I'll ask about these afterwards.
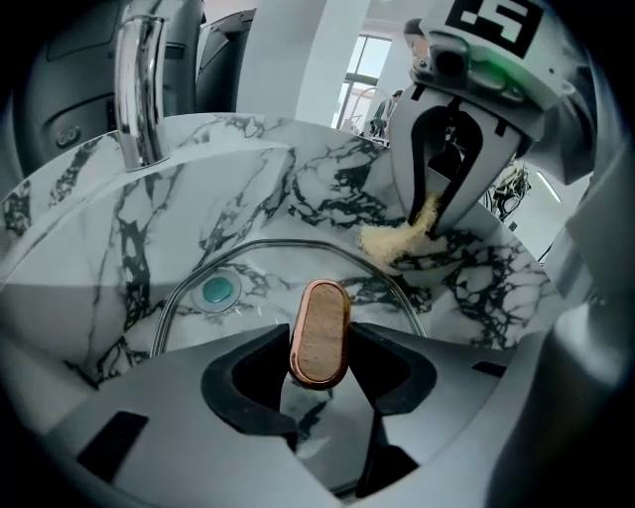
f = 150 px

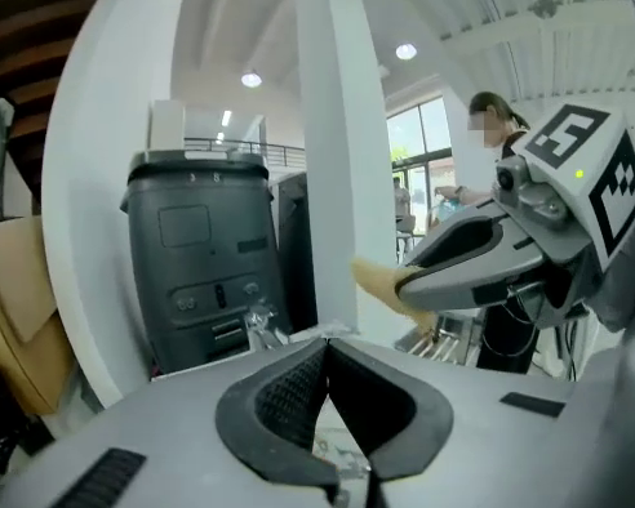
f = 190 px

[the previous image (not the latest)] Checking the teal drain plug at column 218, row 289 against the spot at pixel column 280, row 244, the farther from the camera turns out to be the spot at pixel column 280, row 244.
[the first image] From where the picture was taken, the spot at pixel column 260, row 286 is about 17.6 cm away.
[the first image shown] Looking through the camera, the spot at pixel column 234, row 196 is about 16.4 cm away.
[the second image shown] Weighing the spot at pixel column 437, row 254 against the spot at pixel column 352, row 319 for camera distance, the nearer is the spot at pixel column 437, row 254.
